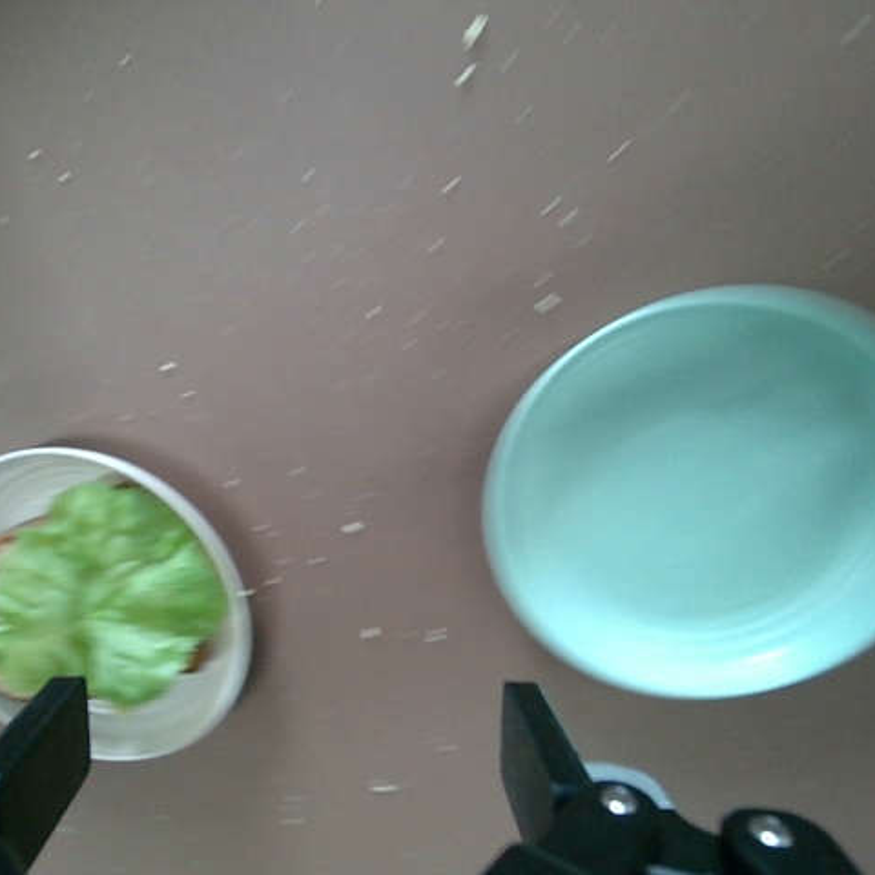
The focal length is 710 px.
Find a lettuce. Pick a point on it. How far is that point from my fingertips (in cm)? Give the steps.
Where the fingertips would meet: pixel (302, 697), depth ≈ 16.4 cm
Lettuce: pixel (108, 593), depth ≈ 39.9 cm
Forward = object depth - fingertip depth = 39.9 - 16.4 = 23.5 cm
Right of the fingertips ≈ -12.6 cm
Down from the fingertips ≈ 2.7 cm
Total distance = sqrt(forward^2 + right^2 + down^2) = sqrt(23.5^2 + (-12.6)^2 + 2.7^2) = 26.8 cm
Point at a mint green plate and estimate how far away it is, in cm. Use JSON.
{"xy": [706, 496], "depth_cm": 34.2}
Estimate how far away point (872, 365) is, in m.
0.298
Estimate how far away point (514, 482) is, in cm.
34.0
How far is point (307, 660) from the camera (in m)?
0.414
